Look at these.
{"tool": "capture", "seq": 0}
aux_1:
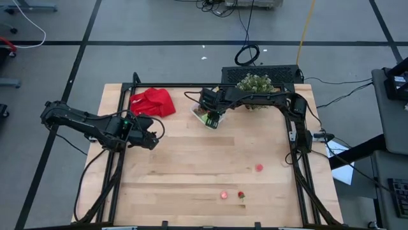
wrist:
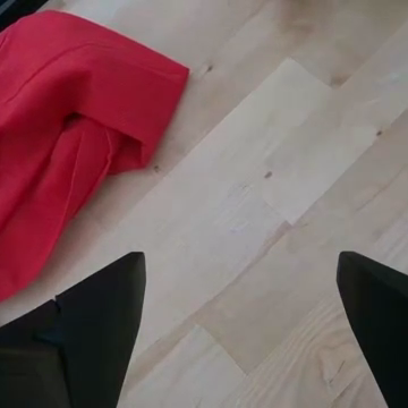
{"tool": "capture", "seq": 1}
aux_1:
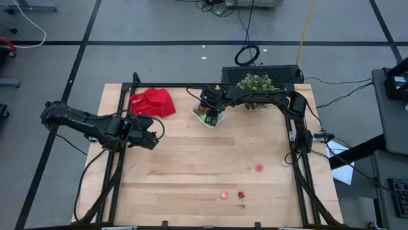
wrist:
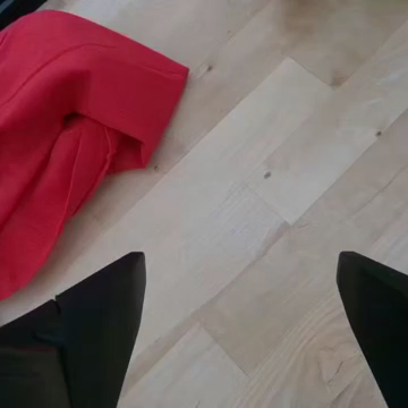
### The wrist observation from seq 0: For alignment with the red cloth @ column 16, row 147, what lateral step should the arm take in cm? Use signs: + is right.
-15.2

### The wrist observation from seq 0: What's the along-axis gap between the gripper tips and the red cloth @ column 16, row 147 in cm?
16.6

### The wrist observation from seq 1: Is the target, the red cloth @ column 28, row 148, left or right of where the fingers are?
left

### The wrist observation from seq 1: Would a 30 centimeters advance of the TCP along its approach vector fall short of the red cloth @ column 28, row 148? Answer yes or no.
no

